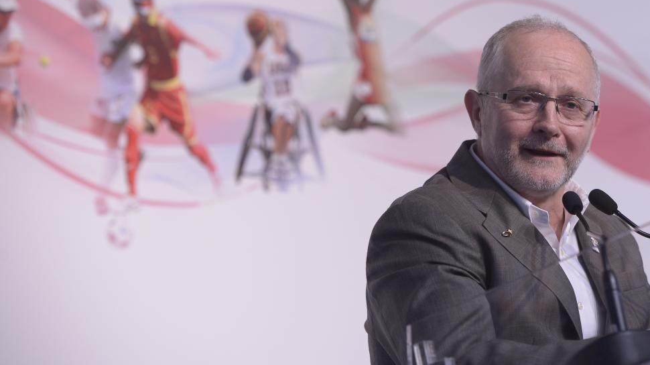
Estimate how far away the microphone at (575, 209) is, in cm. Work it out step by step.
Edge pixels: (570, 190), (585, 231)
Actual span across the line of sight ≈ 5.5 cm
Span in the image = √((585 - 570)² + (231 - 190)²) = 44 px
Focal length ≈ 3020 px
Distance = focal length · actual span / span in the image = 3020 · 5.5 / 44 = 377.5 cm
